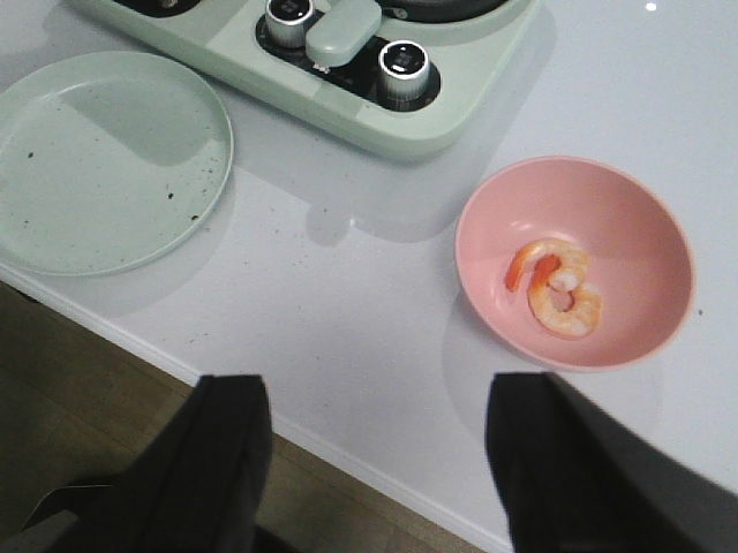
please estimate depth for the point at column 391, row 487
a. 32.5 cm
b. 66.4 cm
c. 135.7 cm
a
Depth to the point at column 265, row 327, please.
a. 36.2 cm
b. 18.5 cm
a
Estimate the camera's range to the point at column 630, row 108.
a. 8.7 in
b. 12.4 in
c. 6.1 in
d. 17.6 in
d
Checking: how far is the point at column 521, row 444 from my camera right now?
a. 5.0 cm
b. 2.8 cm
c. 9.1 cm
c
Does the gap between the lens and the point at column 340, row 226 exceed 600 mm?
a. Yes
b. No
b
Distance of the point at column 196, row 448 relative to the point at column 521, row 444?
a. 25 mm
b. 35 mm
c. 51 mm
c
